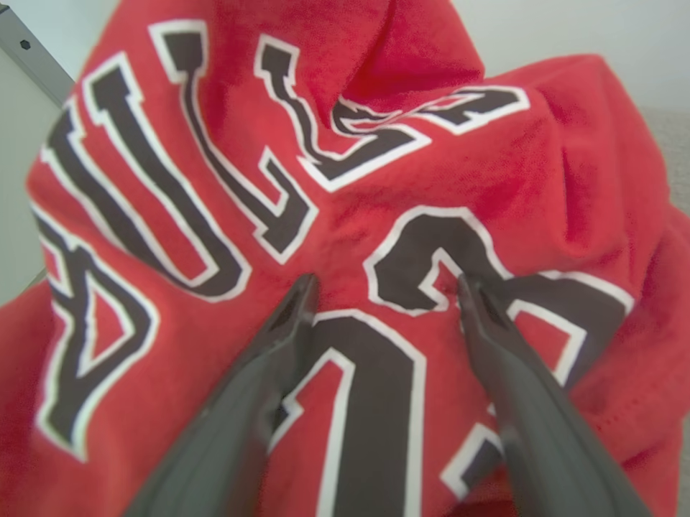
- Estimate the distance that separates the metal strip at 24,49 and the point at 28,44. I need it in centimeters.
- around 1.5 cm
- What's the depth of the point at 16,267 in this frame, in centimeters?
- around 59.3 cm
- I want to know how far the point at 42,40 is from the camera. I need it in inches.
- around 21.5 in
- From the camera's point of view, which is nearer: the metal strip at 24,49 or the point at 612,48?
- the point at 612,48
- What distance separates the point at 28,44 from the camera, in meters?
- around 0.537 m
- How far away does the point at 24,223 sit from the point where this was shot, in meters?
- around 0.587 m
